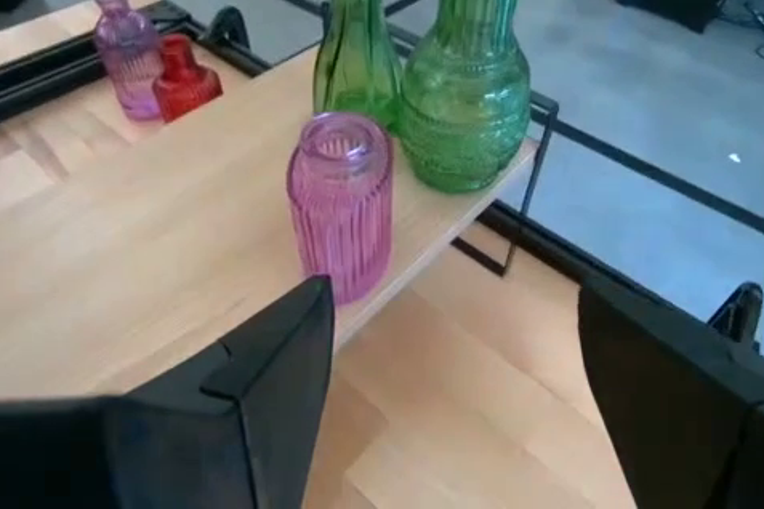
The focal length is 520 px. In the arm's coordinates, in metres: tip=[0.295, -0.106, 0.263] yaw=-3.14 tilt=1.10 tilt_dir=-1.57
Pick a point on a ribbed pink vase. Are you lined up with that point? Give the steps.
Ribbed pink vase: pixel (341, 162)
Going straight down, the gripper lands at: (428, 482)
Error right in the image ≈ -0.035 m
Error up in the image ≈ 0.101 m
Image right, in the arm's axes = (cos(yaw), sin(yaw)) = (cos(-3.14), sin(-3.14)) = (-1.000, -0.002)
Image up, in the arm's axes = (-sin(yaw), cos(yaw)) = (0.002, -1.000)
Move = error right × image right + error up × image up = -0.035 × (-1.000, -0.002) + 0.101 × (0.002, -1.000) = (0.035, -0.101) m
Goal = tip + move = (0.295, -0.106) + (0.035, -0.101) = (0.330, -0.207) m
Length of the move = √(0.035² + (-0.101)²) = 0.107 m
Lined up (within 0.02 m)? 0.107 ≥ 0.02, so no
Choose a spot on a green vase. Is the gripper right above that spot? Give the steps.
Green vase: pixel (465, 90)
Going straight down, the gripper lands at: (428, 482)
Error right in the image ≈ 0.021 m
Error up in the image ≈ 0.160 m
Image right, in the arm's axes = (cos(yaw), sin(yaw)) = (cos(-3.14), sin(-3.14)) = (-1.000, -0.002)
Image up, in the arm's axes = (-sin(yaw), cos(yaw)) = (0.002, -1.000)
Move = error right × image right + error up × image up = 0.021 × (-1.000, -0.002) + 0.160 × (0.002, -1.000) = (-0.021, -0.160) m
Goal = tip + move = (0.295, -0.106) + (-0.021, -0.160) = (0.274, -0.266) m
Length of the move = √((-0.021)² + (-0.160)²) = 0.161 m
Lined up (within 0.02 m)? 0.161 ≥ 0.02, so no
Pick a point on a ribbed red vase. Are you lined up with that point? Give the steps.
Ribbed red vase: pixel (188, 85)
Going straight down, the gripper lands at: (428, 482)
Error right in the image ≈ -0.202 m
Error up in the image ≈ 0.337 m
Image right, in the arm's axes = (cos(yaw), sin(yaw)) = (cos(-3.14), sin(-3.14)) = (-1.000, -0.002)
Image up, in the arm's axes = (-sin(yaw), cos(yaw)) = (0.002, -1.000)
Move = error right × image right + error up × image up = -0.202 × (-1.000, -0.002) + 0.337 × (0.002, -1.000) = (0.203, -0.337) m
Goal = tip + move = (0.295, -0.106) + (0.203, -0.337) = (0.498, -0.443) m
Length of the move = √(0.203² + (-0.337)²) = 0.393 m
Lined up (within 0.02 m)? 0.393 ≥ 0.02, so no
